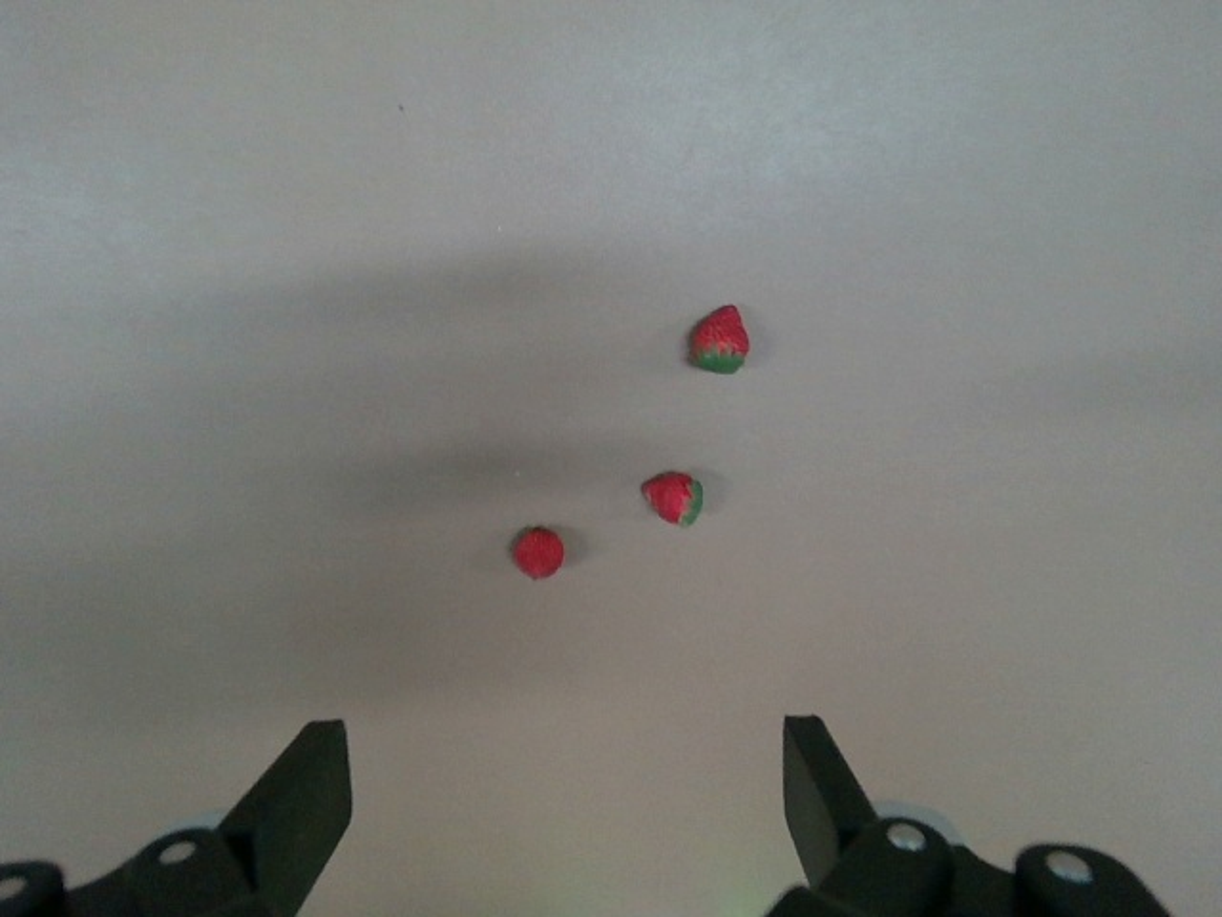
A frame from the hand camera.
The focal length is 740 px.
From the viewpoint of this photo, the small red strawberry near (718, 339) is 16.0 inches away.
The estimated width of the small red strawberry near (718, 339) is 1.3 inches.
